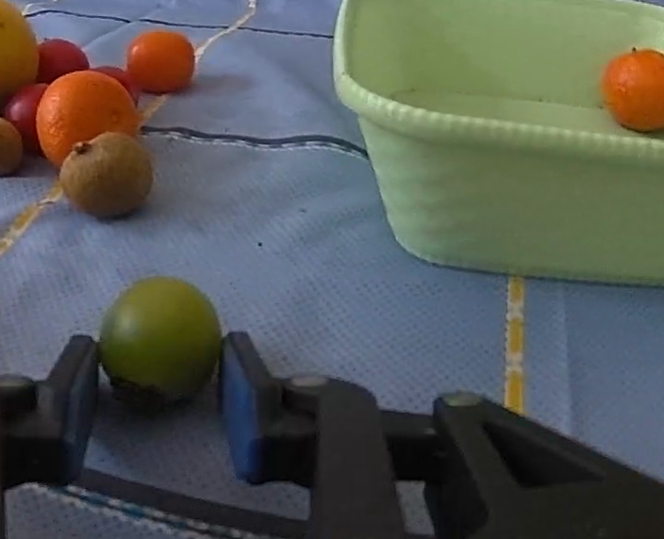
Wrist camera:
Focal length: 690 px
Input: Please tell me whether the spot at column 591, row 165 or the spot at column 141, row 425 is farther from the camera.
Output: the spot at column 591, row 165
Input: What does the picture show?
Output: It shows a gripper with a green fruit between its jaws on a blue cloth, with more fruit and a light green basin nearby.
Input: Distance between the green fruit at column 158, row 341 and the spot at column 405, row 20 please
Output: 22.7 cm
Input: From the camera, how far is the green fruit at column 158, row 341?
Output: 13.6 cm
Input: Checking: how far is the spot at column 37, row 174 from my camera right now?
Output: 24.3 cm
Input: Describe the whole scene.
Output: A dark gripper holds a round green fruit just above a blue cloth with yellow and dark stripes. To the upper left is a group of fruit, including orange, red and brown ones. On the right is a light green plastic basin with an orange fruit inside.
